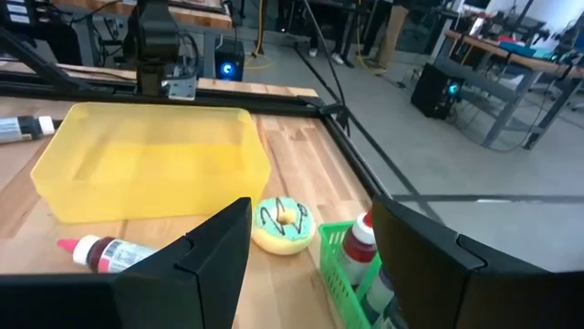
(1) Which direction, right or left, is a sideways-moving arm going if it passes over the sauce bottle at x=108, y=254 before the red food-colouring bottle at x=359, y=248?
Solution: right
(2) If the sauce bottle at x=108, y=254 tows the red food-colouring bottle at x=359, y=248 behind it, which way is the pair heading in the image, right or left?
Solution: left
